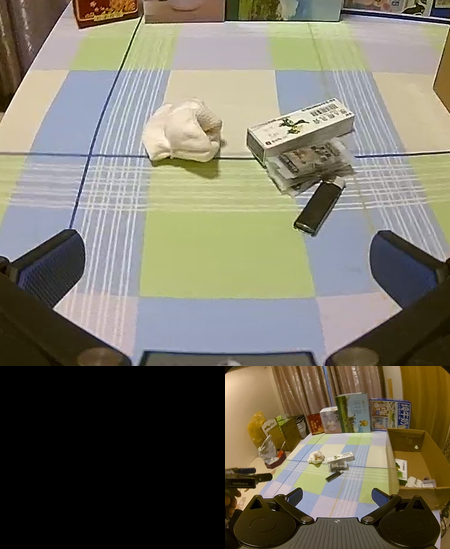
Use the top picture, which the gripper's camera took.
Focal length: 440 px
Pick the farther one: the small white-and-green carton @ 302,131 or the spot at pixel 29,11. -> spot at pixel 29,11
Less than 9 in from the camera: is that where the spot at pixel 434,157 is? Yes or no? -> No
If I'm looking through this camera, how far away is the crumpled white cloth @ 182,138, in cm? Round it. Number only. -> 43
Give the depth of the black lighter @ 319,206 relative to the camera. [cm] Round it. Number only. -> 42
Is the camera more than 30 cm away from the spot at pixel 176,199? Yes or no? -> Yes
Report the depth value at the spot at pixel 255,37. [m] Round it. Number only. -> 0.66
